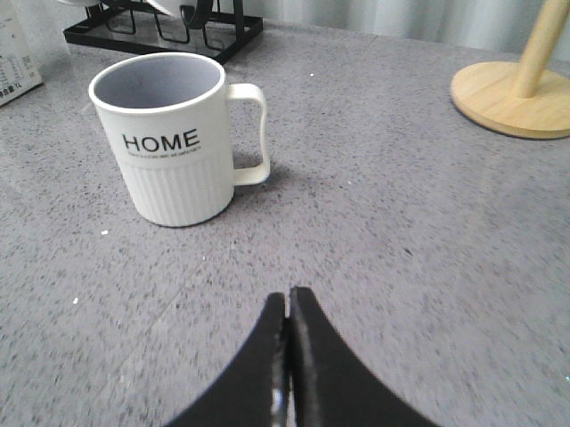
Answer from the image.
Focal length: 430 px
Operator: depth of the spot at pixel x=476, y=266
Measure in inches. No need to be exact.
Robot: 11 inches
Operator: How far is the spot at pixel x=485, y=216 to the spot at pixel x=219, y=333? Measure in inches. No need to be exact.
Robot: 8 inches
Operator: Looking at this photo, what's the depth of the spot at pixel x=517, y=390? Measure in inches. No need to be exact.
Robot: 8 inches
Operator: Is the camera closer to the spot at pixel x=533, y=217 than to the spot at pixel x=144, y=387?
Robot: no
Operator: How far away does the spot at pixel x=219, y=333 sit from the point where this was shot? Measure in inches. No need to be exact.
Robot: 9 inches
